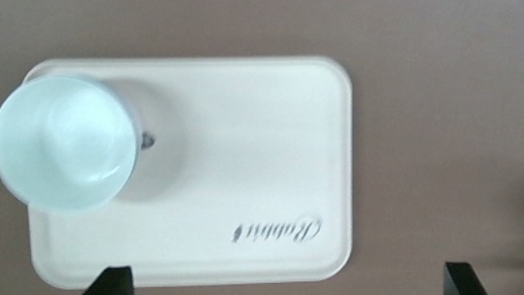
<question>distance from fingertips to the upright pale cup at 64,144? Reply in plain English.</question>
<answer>The distance from the fingertips to the upright pale cup at 64,144 is 15.5 inches.</answer>
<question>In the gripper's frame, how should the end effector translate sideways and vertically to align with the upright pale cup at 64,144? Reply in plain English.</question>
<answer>The in-plane displacement from the gripper axis to the upright pale cup at 64,144 amounts to 9.1 inches left and 1.1 inches down.</answer>
